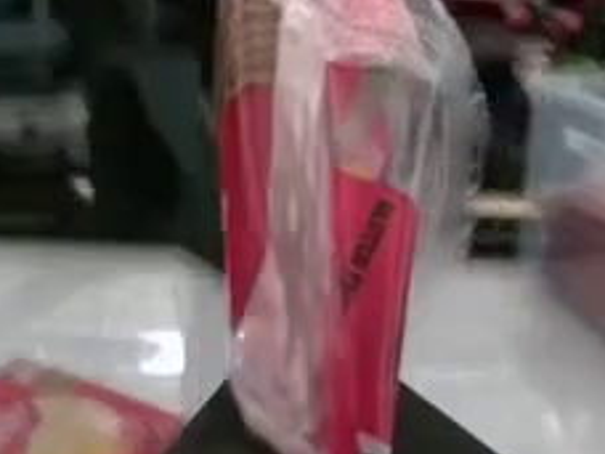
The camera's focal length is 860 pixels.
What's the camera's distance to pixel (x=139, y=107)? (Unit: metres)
Pixel (x=139, y=107) sits about 0.255m away.
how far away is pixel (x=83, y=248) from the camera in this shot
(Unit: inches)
I'd say 24.3in.
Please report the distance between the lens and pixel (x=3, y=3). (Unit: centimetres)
Approximately 244.8cm.
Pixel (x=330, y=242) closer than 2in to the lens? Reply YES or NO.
NO
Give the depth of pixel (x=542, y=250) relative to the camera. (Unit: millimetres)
646mm or so.
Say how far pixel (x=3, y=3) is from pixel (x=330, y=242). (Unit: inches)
Around 102.8in.
